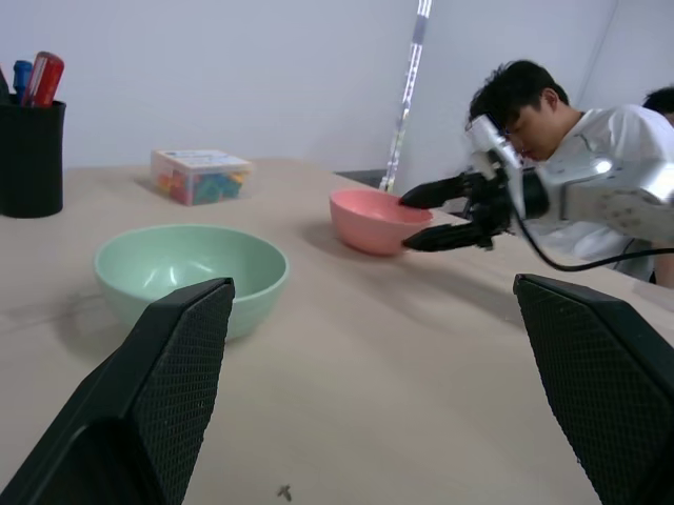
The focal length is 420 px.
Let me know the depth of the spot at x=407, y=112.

1248 millimeters

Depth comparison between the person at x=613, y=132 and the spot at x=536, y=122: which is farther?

The spot at x=536, y=122

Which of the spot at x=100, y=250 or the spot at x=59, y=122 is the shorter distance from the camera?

The spot at x=100, y=250

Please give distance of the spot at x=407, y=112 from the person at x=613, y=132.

619 millimeters

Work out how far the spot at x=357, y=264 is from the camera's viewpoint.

471 millimeters

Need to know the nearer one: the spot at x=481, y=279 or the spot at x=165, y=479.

The spot at x=165, y=479

